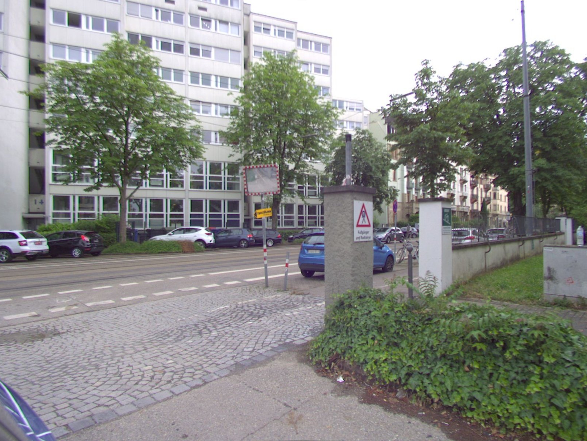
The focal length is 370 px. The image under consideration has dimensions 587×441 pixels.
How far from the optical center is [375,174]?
38.5 metres

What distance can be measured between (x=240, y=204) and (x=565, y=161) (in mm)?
27480

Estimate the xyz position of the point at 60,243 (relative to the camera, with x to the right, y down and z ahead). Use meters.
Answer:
(-12.29, 1.19, 19.70)

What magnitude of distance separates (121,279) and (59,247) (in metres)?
10.9

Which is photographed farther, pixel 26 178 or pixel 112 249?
pixel 26 178

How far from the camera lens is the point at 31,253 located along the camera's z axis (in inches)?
690

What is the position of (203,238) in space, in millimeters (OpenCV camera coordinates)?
(-5988, 1173, 24656)

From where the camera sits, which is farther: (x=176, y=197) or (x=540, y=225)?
(x=176, y=197)

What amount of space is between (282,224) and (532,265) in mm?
38303

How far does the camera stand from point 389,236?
32423mm

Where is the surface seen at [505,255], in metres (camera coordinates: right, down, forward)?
(6.08, 0.96, 10.30)

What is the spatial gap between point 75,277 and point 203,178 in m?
25.5

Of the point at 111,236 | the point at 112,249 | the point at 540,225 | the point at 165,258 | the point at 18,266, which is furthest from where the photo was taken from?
the point at 111,236

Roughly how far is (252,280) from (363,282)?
11.2 ft

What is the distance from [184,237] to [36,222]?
15.5m

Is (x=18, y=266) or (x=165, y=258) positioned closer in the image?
(x=18, y=266)

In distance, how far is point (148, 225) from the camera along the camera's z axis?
34709 millimetres

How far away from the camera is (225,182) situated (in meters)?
41.7

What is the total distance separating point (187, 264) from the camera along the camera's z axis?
15.7 metres

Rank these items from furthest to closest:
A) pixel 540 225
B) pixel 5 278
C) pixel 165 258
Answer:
1. pixel 165 258
2. pixel 540 225
3. pixel 5 278

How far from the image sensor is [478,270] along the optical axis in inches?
333

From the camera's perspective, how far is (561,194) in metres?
38.0

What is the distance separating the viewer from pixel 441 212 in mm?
6799
